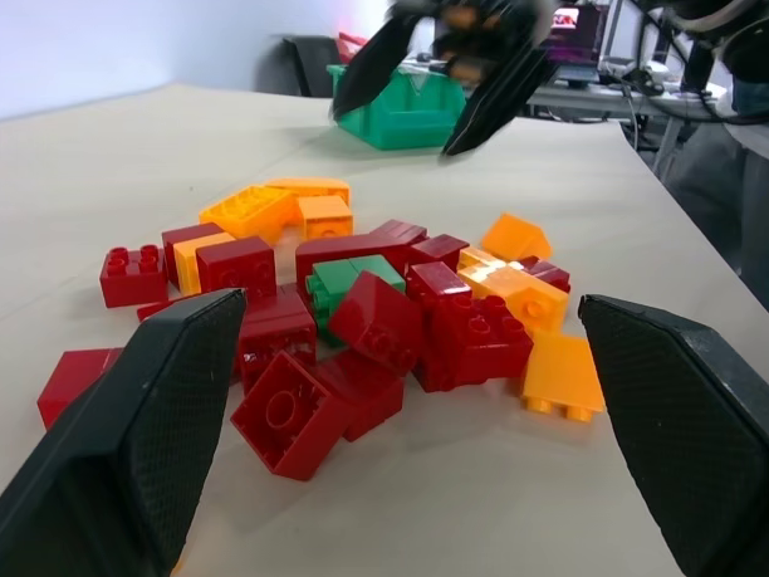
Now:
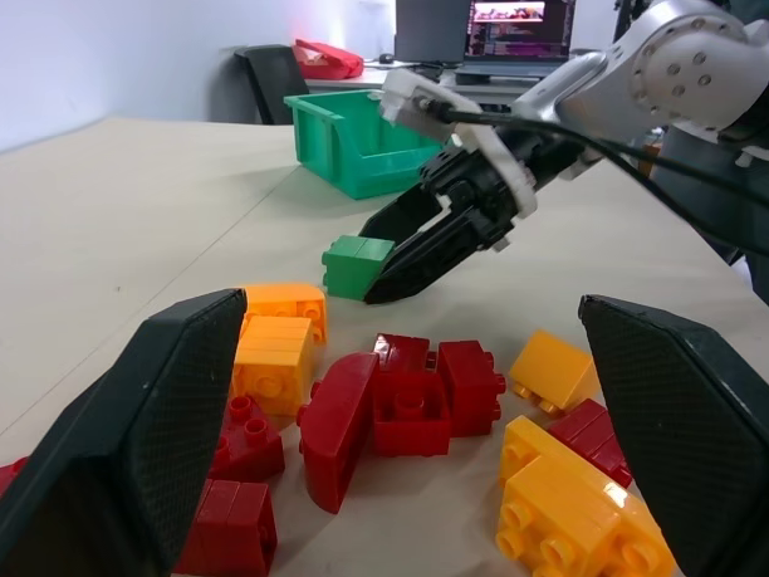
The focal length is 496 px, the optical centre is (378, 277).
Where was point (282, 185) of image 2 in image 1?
[319, 138]
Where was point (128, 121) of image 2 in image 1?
[187, 88]
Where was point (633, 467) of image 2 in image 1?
on the gripper
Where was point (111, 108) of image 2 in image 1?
[172, 76]
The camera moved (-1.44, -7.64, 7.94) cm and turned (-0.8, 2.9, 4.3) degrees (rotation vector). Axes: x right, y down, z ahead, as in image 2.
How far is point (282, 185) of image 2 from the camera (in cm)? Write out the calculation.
In image 1: (319, 138)
Lens distortion: small
Corrected for the turn = (319, 138) rotated by (0.8, -2.9, -4.3) degrees = (282, 135)
Disparity in y = 135 - 185 = -50 px
Pixels from centre = 135 - 277 = -142 px
Depth = (focal length * move down - pixels from centre * move ahead) / disparity = (496 * (-7.64) - (-142) * 7.94) / (-50) = (-3789.44 - (-1127.48)) / (-50) = -2661.96 / (-50) = 53.2 cm
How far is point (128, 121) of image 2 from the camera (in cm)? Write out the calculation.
In image 1: (187, 88)
Lens distortion: small
Corrected for the turn = (187, 88) rotated by (0.8, -2.9, -4.3) degrees = (142, 92)
Disparity in y = 92 - 121 = -29 px
Pixels from centre = 92 - 277 = -185 px
Depth = (focal length * move down - pixels from centre * move ahead) / disparity = (496 * (-7.64) - (-185) * 7.94) / (-29) = (-3789.44 - (-1468.9)) / (-29) = -2320.54 / (-29) = 80.0 cm
